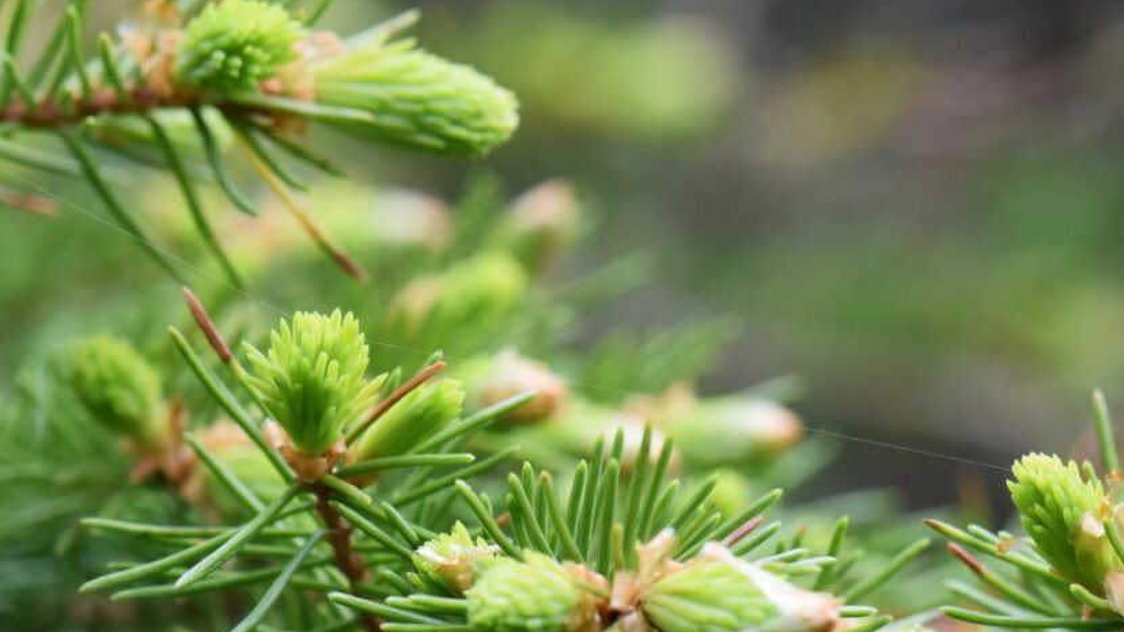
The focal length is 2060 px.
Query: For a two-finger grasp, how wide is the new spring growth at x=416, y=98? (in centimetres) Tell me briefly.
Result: I'd put it at 1.1 centimeters.
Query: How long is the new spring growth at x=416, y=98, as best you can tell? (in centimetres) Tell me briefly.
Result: My estimate is 2.5 centimeters.
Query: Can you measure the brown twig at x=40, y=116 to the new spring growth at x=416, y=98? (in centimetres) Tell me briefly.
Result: The distance is about 4.6 centimeters.
